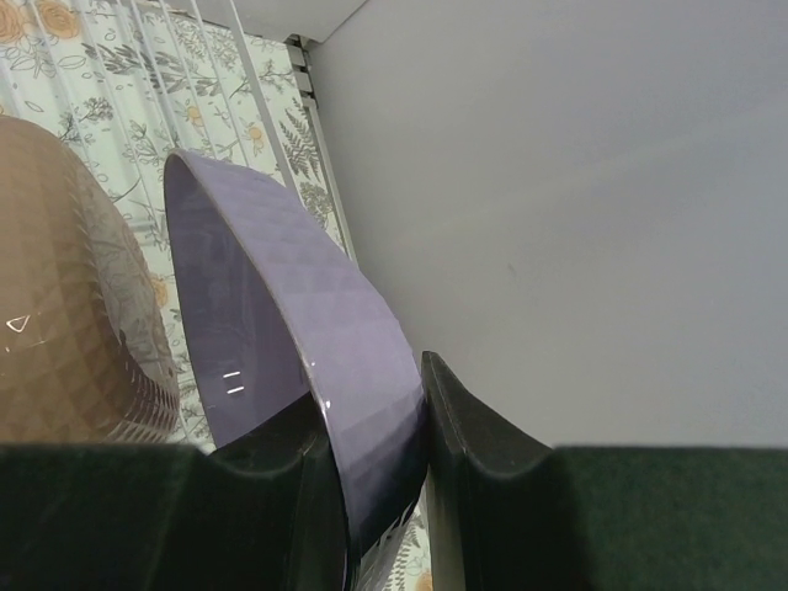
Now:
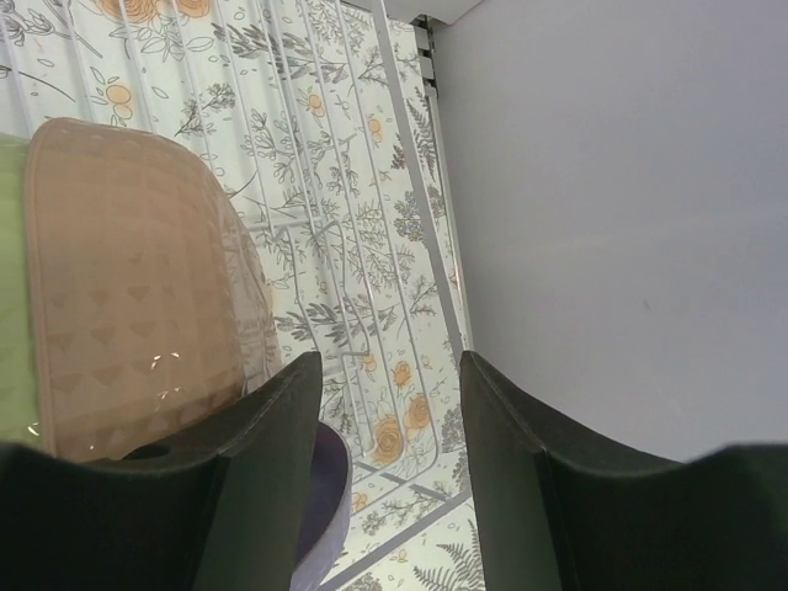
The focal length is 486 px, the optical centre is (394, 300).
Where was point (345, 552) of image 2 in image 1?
hidden
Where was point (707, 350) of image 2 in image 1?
[560, 298]
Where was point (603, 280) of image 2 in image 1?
[474, 251]
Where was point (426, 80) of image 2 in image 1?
[304, 92]
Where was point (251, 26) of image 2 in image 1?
[123, 46]
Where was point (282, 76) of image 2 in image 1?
[158, 91]
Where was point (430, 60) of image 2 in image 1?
[307, 75]
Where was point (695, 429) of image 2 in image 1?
[561, 368]
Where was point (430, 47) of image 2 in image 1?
[306, 63]
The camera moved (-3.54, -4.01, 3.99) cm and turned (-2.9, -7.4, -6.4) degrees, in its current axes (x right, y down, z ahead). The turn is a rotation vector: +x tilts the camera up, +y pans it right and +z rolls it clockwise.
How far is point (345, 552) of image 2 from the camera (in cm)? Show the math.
Match in image 1: hidden, so can't triangulate
Estimated depth ~ 35.7 cm
